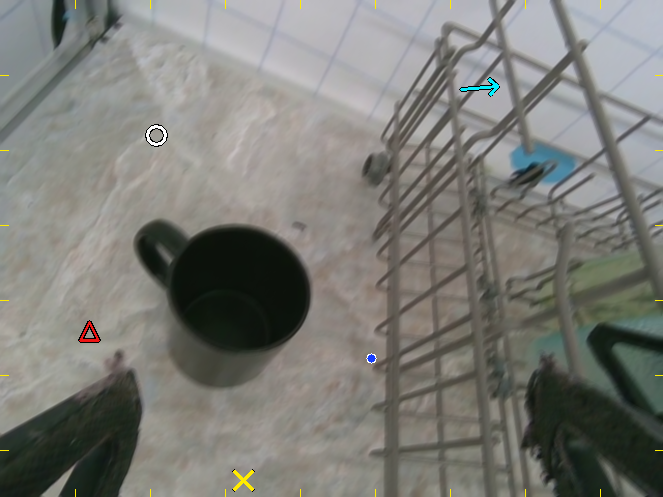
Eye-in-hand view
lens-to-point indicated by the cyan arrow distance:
461 mm.
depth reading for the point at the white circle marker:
378 mm.
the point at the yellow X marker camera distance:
268 mm.
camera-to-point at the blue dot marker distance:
344 mm.
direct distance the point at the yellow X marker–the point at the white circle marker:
302 mm.
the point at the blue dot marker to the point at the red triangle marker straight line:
215 mm.
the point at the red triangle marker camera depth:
280 mm.
